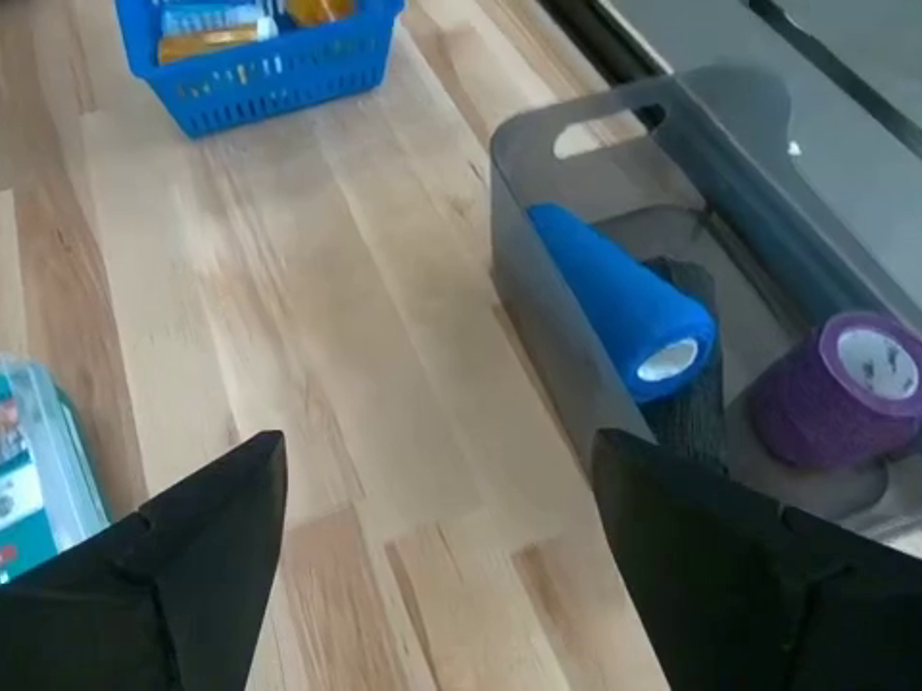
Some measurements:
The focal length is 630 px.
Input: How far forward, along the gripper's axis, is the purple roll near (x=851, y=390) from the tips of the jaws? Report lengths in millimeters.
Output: 110
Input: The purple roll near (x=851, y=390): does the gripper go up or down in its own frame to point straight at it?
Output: down
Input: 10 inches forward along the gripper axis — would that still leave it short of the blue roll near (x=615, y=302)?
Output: No
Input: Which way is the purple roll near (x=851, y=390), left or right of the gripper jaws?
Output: right
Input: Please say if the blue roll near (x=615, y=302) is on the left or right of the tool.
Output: right
